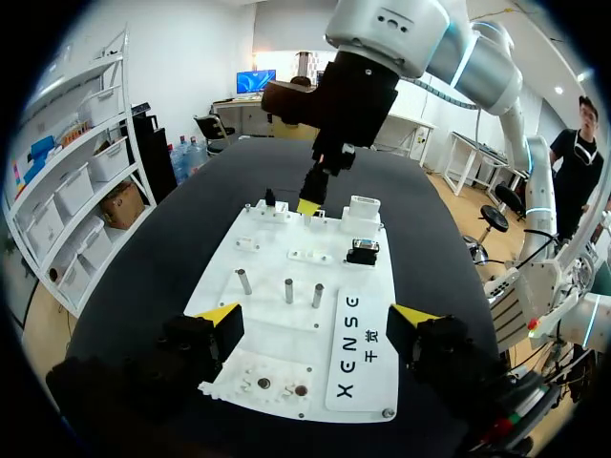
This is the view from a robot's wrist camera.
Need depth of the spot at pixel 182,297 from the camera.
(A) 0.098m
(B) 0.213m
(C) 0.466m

(B)

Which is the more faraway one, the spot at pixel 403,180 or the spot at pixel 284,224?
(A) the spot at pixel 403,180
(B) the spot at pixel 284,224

(A)

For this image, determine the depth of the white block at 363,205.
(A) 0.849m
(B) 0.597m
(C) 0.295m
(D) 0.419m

(C)

